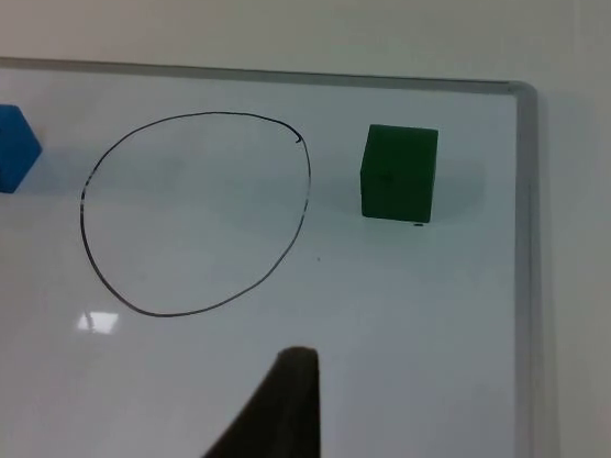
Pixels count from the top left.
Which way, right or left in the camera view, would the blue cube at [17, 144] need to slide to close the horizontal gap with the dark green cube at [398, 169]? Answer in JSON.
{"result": "right"}
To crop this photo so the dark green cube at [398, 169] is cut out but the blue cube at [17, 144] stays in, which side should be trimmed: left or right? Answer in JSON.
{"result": "right"}
